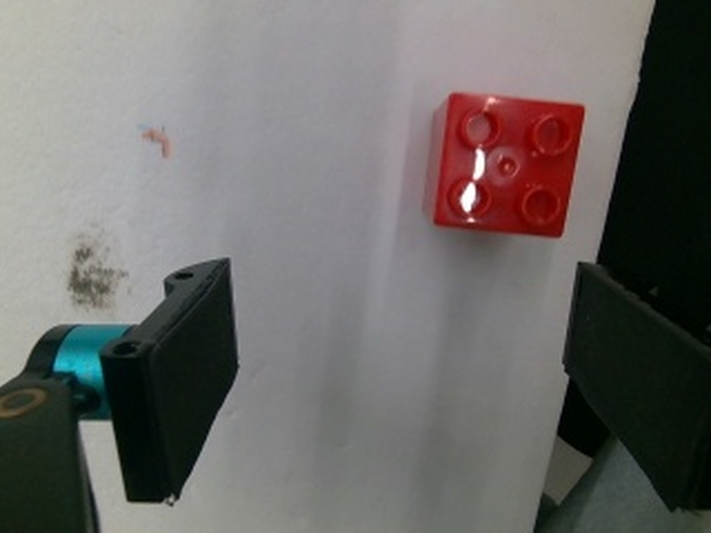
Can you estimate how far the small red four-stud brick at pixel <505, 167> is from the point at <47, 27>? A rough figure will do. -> Roughly 154 mm.
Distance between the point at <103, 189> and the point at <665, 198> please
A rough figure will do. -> Roughly 246 mm.
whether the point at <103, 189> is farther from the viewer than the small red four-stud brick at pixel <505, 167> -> Yep.
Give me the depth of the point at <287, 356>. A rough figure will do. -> Roughly 170 mm.
